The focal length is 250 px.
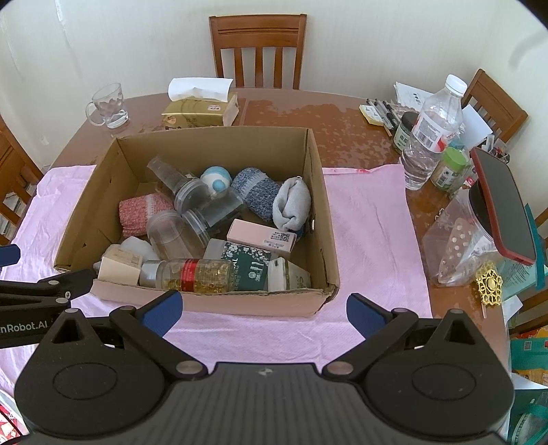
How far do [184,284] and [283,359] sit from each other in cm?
14.0

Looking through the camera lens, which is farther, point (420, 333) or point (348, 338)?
point (348, 338)

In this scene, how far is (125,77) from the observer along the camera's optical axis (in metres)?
0.948

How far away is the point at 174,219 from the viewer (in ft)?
1.001

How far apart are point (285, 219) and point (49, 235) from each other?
16.43 inches

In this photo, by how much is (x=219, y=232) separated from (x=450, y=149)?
0.429 metres

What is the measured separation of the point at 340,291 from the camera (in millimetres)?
304

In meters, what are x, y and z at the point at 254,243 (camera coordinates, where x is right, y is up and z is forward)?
(-0.012, -0.010, 0.296)

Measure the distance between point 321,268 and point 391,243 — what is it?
15.4 centimetres

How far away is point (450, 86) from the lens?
23.0 centimetres

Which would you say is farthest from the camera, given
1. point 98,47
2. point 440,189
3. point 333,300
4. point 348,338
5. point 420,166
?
point 98,47

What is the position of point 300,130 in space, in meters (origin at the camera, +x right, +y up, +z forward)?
(0.046, 0.135, 0.309)

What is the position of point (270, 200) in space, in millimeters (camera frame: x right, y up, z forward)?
(7, 46, 338)

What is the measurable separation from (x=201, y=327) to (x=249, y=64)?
1036mm

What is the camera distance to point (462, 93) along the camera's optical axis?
0.737ft

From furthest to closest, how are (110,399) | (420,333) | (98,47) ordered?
1. (98,47)
2. (420,333)
3. (110,399)

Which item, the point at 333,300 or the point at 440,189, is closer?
the point at 333,300

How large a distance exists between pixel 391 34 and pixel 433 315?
1107 millimetres

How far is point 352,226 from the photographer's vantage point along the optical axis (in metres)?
0.353

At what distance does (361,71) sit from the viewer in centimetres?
91.4

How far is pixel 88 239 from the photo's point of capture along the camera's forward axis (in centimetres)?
26.4

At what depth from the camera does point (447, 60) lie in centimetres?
74.9

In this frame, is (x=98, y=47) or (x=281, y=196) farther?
(x=98, y=47)
